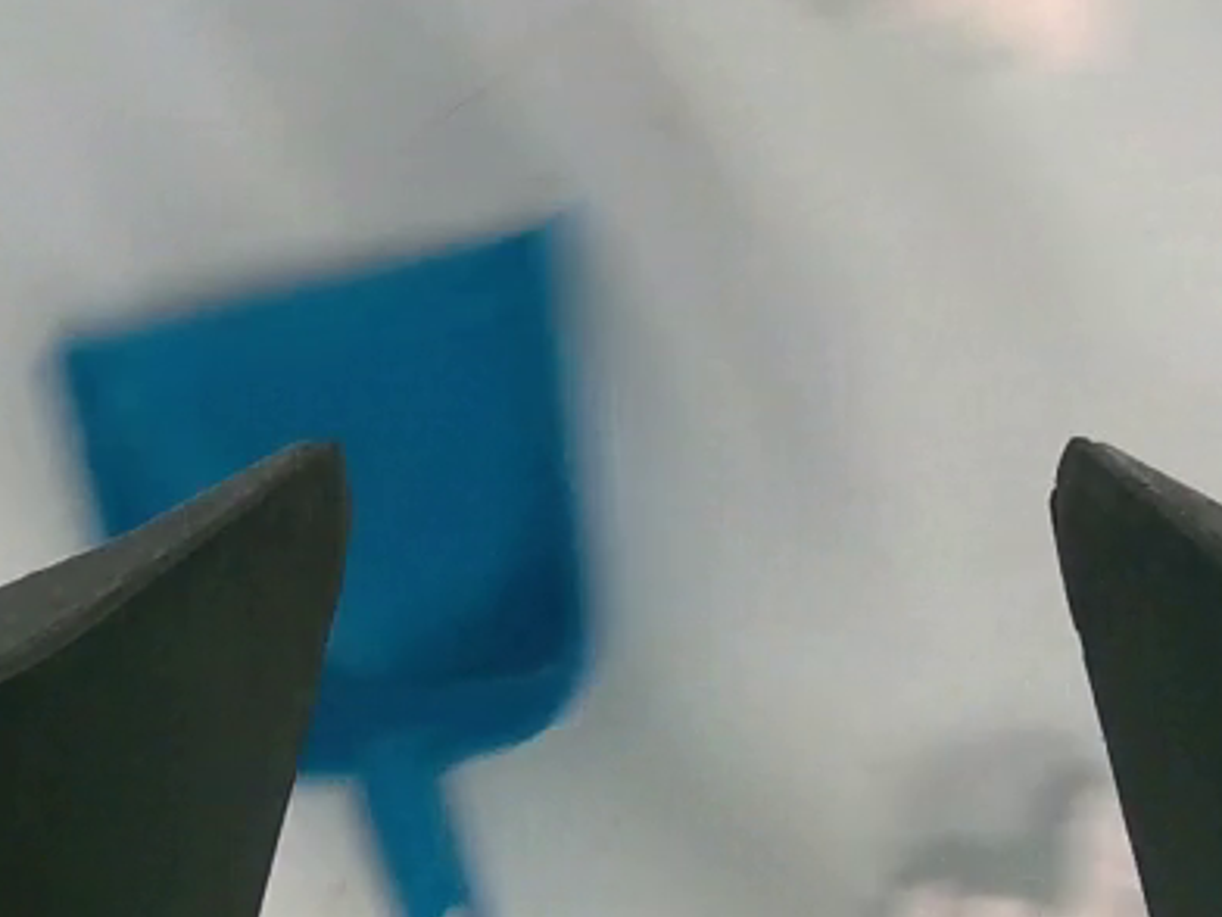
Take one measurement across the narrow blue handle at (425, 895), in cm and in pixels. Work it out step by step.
Physical span: about 1.7 cm
Opposite edges: (398, 903), (470, 882)
Span in pixels = sqrt((470 - 398)^2 + (903 - 882)^2) = 75 px
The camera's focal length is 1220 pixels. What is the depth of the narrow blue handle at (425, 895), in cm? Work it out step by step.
Distance = focal length * physical span / span in pixels = 1220 * 1.7 / 75 = 27.7 cm
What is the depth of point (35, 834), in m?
0.083
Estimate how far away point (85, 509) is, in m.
0.298
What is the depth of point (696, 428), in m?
0.279
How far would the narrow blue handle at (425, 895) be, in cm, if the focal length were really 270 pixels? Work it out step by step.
Distance = focal length * physical span / span in pixels = 270 * 1.7 / 75 = 6.1 cm
